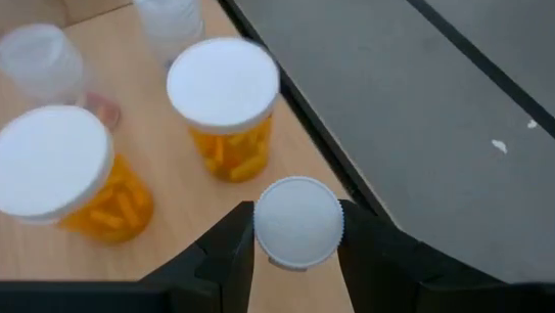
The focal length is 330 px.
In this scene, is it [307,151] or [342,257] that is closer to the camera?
[342,257]

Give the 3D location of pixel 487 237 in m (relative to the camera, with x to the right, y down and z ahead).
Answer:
(0.639, 0.249, 1.036)

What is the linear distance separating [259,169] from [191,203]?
0.040 meters

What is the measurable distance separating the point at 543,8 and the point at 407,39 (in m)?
0.628

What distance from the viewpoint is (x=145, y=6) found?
158 mm

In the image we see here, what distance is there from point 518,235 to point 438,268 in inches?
48.29

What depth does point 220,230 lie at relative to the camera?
0.080 m

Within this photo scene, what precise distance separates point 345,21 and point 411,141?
606 millimetres

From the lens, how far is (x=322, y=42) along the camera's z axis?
1366 mm

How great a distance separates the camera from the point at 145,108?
0.655ft

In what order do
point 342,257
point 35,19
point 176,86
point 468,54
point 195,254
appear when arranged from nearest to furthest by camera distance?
point 195,254
point 342,257
point 176,86
point 35,19
point 468,54

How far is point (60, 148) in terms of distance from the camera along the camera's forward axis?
113mm

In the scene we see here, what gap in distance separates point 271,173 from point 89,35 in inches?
6.55

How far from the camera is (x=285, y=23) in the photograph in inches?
55.62

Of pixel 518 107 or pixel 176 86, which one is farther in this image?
pixel 518 107

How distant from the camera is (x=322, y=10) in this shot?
4.744 ft

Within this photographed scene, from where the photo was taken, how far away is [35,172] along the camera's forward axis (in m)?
0.109

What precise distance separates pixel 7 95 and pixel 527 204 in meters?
1.331

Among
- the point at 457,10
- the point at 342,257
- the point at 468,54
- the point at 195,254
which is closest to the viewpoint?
the point at 195,254

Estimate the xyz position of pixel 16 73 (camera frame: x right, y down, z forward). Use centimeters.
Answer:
(-11.7, -3.7, 14.1)

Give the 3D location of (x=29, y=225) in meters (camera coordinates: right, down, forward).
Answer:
(-0.132, 0.037, 0.166)

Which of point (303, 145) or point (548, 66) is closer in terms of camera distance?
point (303, 145)

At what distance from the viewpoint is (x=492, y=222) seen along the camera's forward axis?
105.8 centimetres
